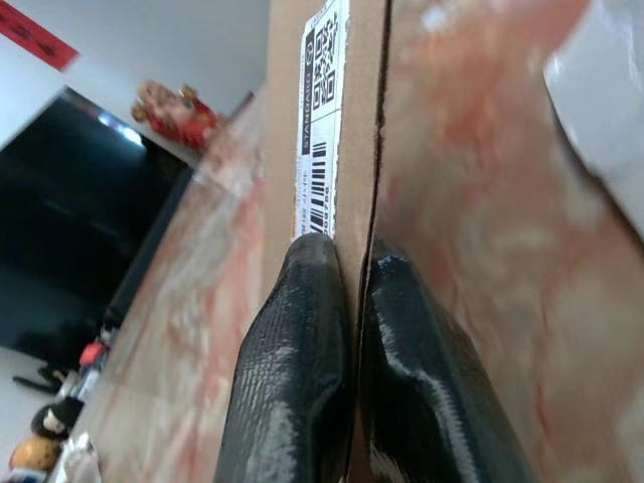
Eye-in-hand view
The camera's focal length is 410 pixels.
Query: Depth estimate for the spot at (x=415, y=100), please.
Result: 26.9 centimeters.
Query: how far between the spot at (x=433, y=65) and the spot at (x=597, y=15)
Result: 13.1 centimeters.
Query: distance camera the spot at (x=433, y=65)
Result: 27.4 centimeters.
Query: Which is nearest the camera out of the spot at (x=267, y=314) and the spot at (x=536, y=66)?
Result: The spot at (x=267, y=314).
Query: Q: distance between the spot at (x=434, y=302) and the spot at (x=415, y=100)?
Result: 23.1 centimeters.
